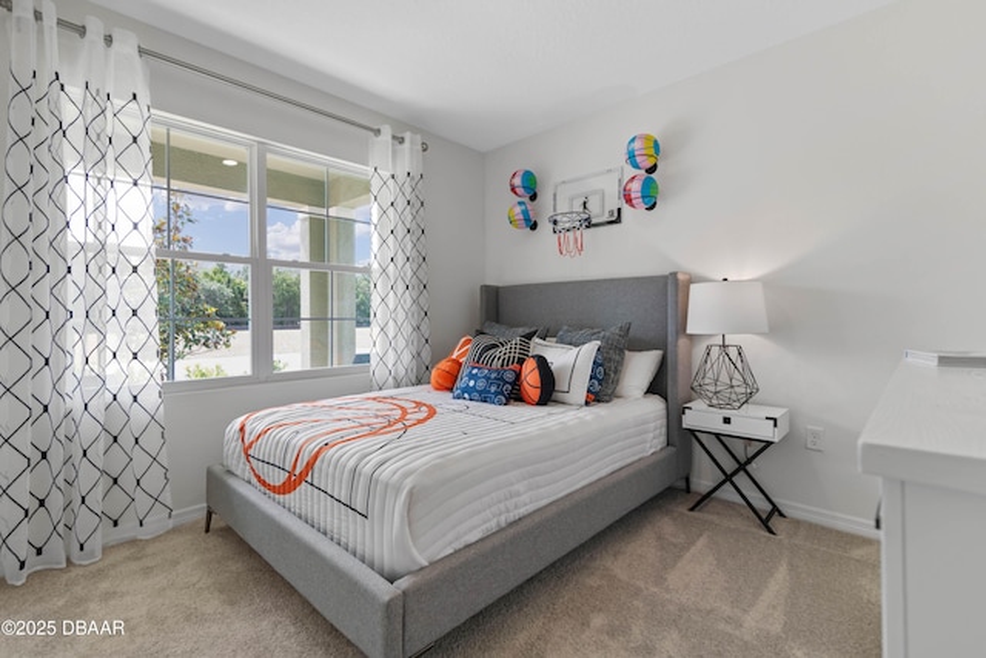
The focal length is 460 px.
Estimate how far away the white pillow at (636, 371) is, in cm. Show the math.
Opposite edges: (639, 351), (639, 398)
Actual size ≈ 28.8 cm
Apparent size = 398 − 351 = 47 px
Distance = focal length × actual size ÷ apparent size = 460 × 28.8 ÷ 47 = 281.9 cm
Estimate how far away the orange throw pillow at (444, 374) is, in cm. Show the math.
Opposite edges: (451, 357), (438, 391)
Actual size ≈ 23.9 cm
Apparent size = √((451 − 438)² + (391 − 357)²) = 36 px
Distance = focal length × actual size ÷ apparent size = 460 × 23.9 ÷ 36 = 305.4 cm
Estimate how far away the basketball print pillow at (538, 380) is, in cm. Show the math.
Opposite edges: (536, 354), (536, 405)
Actual size ≈ 28.0 cm
Apparent size = 405 − 354 = 51 px
Distance = focal length × actual size ÷ apparent size = 460 × 28.0 ÷ 51 = 252.5 cm
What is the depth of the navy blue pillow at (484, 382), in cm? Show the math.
Opposite edges: (457, 380), (515, 388)
Actual size ≈ 33.2 cm
Apparent size = √((515 − 457)² + (388 − 380)²) = 59 px
Distance = focal length × actual size ÷ apparent size = 460 × 33.2 ÷ 59 = 258.8 cm
